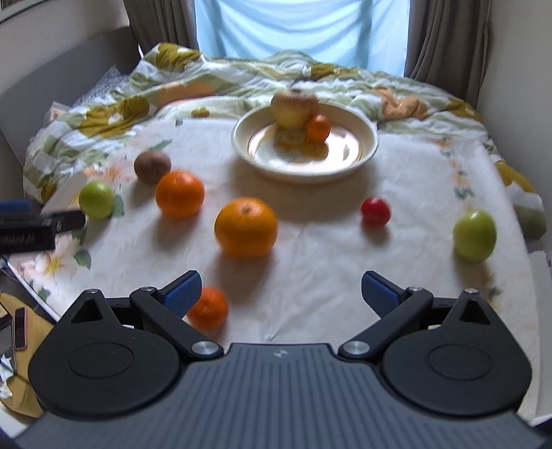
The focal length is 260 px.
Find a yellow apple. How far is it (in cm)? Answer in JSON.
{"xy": [293, 106], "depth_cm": 33.5}
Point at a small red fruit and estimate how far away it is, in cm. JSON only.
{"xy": [375, 211], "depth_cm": 25.0}
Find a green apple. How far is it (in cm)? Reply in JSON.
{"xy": [97, 199], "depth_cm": 26.3}
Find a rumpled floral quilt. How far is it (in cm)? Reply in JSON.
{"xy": [103, 114], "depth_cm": 82.6}
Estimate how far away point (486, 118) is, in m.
0.90
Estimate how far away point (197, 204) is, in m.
0.27
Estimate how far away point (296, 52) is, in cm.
118.0
